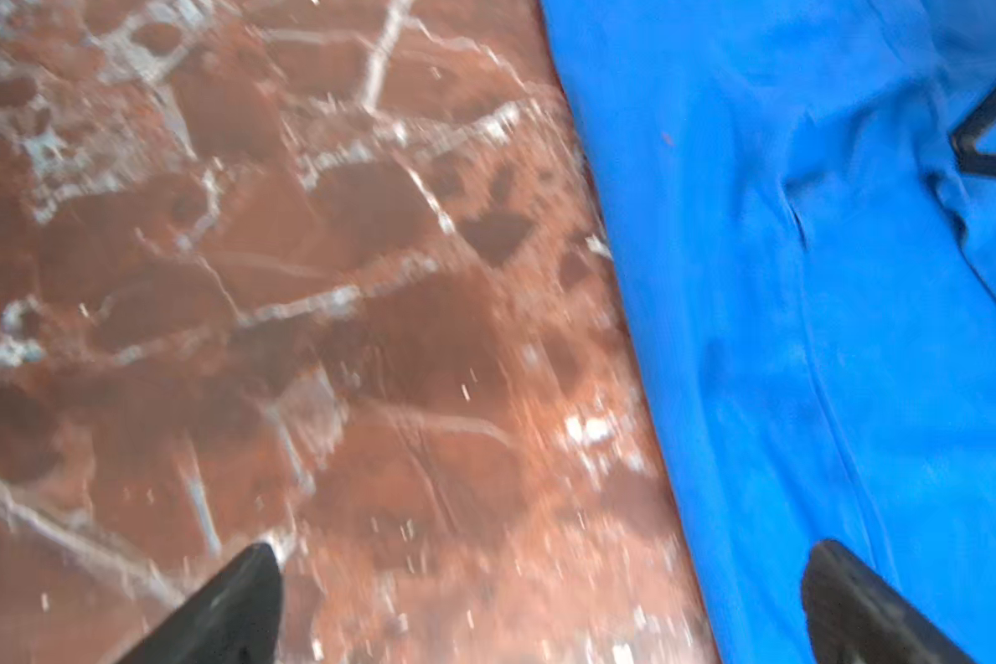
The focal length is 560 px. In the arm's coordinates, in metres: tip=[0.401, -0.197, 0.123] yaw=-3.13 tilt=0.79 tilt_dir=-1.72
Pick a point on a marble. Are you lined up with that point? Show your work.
Marble: pixel (181, 276)
Spot straight below the gripper: (489, 514)
Offset right in the picture ~ -0.113 m
Offset up in the picture ~ 0.076 m
Picture right, in the arm's axes = (cos(yaw), sin(yaw)) = (cos(-3.13), sin(-3.13)) = (-1.000, -0.012)
Picture up, in the arm's axes = (-sin(yaw), cos(yaw)) = (0.012, -1.000)
Move = offset right * picture right + offset up * picture up = -0.113 * (-1.000, -0.012) + 0.076 * (0.012, -1.000) = (0.114, -0.075) m
New position = tip + move = (0.401, -0.197) + (0.114, -0.075) = (0.515, -0.272) m
Distance to move = sqrt(0.114**2 + (-0.075)**2) = 0.136 m
Lined up (within 0.02 m)? 0.136 >= 0.02, so no
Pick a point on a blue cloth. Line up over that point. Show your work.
Blue cloth: pixel (941, 378)
Spot straight below the gripper: (489, 514)
Offset right in the picture ~ 0.189 m
Offset up in the picture ~ 0.045 m
Picture right, in the arm's axes = (cos(yaw), sin(yaw)) = (cos(-3.13), sin(-3.13)) = (-1.000, -0.012)
Picture up, in the arm's axes = (-sin(yaw), cos(yaw)) = (0.012, -1.000)
Move = offset right * picture right + offset up * picture up = 0.189 * (-1.000, -0.012) + 0.045 * (0.012, -1.000) = (-0.188, -0.047) m
New position = tip + move = (0.401, -0.197) + (-0.188, -0.047) = (0.213, -0.244) m
Distance to move = sqrt((-0.188)**2 + (-0.047)**2) = 0.194 m
Lined up already (within 0.02 m)? 0.194 >= 0.02, so no
